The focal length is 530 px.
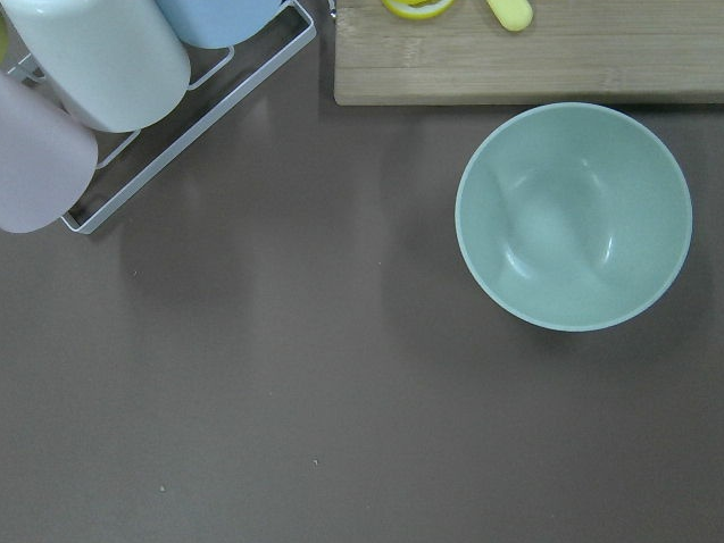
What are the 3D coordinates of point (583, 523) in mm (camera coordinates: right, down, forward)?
(146, 166, 345)

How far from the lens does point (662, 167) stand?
31.6 centimetres

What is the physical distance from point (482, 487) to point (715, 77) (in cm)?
31.5

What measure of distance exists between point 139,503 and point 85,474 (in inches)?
1.76

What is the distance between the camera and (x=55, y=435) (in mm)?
380

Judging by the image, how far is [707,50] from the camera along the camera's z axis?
35.2cm

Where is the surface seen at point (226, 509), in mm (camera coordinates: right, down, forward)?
(-94, 165, 366)

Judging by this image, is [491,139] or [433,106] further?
[433,106]

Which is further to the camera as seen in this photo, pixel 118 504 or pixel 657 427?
pixel 118 504

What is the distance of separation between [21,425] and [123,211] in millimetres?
172

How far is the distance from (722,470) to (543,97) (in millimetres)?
273

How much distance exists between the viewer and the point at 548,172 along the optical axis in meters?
0.36

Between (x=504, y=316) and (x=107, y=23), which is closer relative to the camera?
(x=107, y=23)

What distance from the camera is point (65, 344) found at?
385 mm

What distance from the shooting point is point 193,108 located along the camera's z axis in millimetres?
390

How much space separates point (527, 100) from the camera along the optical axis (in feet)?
1.20

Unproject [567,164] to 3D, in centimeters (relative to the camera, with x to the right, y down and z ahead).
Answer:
(13.8, -7.2, 35.5)

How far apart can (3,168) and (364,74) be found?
0.737ft

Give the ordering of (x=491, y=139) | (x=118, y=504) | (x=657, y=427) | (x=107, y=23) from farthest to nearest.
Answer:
(x=118, y=504)
(x=657, y=427)
(x=491, y=139)
(x=107, y=23)

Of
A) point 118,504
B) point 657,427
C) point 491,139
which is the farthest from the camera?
point 118,504

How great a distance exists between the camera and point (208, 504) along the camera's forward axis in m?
0.37

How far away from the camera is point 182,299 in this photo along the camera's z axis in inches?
14.99

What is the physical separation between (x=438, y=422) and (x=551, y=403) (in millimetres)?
77
